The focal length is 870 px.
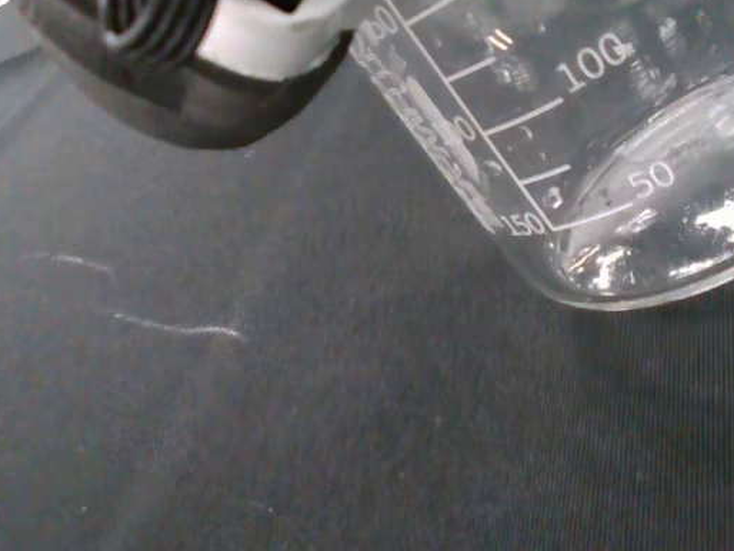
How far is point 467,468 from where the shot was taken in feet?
0.477

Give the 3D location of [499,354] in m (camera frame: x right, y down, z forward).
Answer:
(0.024, 0.015, 0.159)

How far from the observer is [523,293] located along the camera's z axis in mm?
167

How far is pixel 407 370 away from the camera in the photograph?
16.9 centimetres

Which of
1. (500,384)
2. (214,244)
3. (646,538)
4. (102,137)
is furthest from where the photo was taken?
(102,137)

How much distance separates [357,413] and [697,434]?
0.065 m

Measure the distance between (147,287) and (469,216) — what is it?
0.340 ft

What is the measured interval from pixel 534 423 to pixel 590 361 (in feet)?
0.047

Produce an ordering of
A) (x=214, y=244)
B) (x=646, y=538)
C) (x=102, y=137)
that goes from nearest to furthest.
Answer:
(x=646, y=538)
(x=214, y=244)
(x=102, y=137)

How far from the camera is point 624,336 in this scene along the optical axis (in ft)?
0.482

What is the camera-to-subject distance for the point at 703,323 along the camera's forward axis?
140mm

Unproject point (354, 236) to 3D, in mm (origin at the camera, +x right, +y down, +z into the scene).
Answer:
(-3, -10, 211)

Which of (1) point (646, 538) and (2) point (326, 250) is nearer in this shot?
(1) point (646, 538)

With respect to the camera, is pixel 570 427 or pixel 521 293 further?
pixel 521 293

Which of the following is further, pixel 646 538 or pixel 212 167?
pixel 212 167

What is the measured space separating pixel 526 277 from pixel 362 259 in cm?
4.8

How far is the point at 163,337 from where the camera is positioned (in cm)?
22.6

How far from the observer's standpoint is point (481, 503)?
13.9cm

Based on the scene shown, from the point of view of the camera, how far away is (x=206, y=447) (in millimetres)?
186

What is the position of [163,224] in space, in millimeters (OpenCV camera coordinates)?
(-63, -16, 273)

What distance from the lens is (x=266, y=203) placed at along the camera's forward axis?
0.248 m
